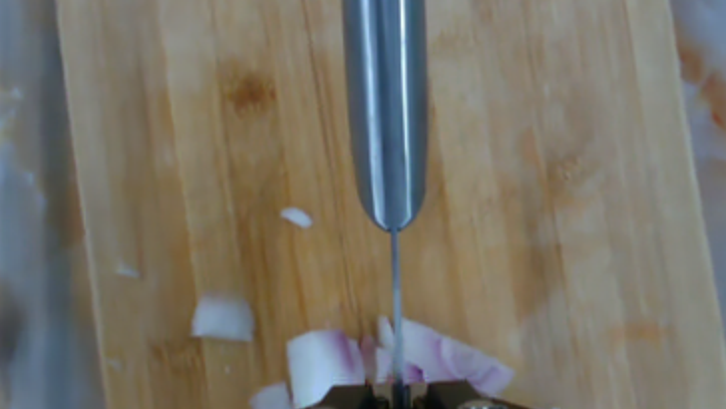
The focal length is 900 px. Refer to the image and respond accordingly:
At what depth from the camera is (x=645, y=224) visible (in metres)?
0.346

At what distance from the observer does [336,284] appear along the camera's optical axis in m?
0.349

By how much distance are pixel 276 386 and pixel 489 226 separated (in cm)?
10.2

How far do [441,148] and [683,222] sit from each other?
98mm

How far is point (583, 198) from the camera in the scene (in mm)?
346

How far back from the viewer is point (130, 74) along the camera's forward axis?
351 millimetres

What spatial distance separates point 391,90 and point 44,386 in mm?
261

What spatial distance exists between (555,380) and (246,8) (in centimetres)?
18.7

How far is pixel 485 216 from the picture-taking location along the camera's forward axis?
347 millimetres

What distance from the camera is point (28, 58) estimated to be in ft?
1.210

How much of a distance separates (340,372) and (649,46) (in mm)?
172

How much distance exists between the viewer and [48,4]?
1.208 feet

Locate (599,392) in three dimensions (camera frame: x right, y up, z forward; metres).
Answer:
(0.091, -0.072, 0.347)

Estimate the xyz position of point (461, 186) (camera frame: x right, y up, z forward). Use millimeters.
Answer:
(38, 7, 347)

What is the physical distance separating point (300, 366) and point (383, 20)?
0.672 ft

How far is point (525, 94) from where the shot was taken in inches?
13.64

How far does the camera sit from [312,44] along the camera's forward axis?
1.144 ft

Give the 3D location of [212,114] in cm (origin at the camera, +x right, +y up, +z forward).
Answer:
(-5.8, 3.5, 35.0)
